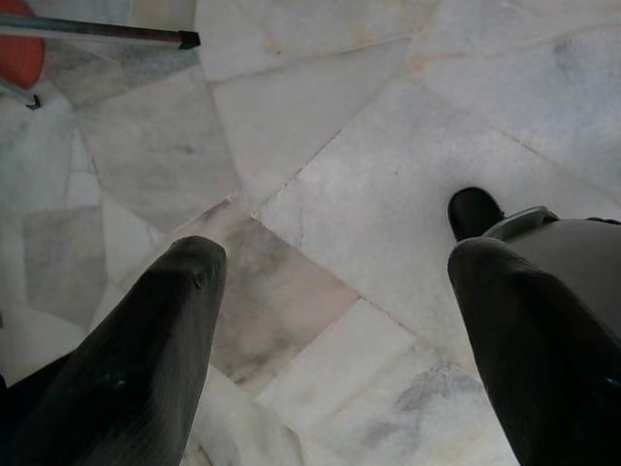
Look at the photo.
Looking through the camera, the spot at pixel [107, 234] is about 32.5 in away.
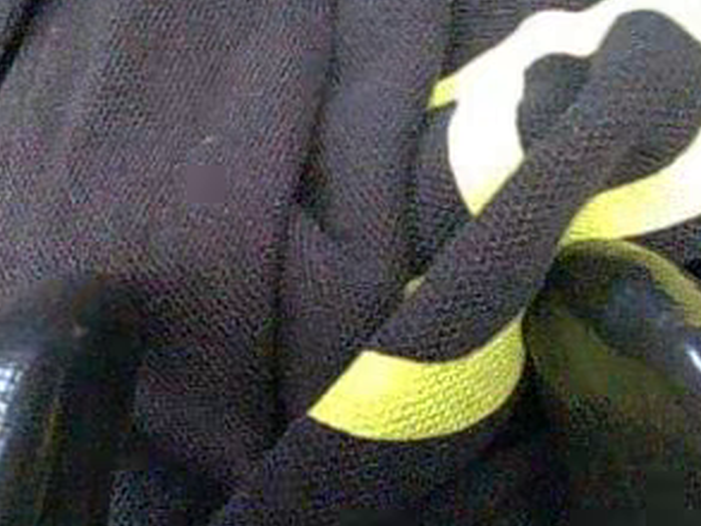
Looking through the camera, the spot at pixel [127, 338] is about 3.6 in away.
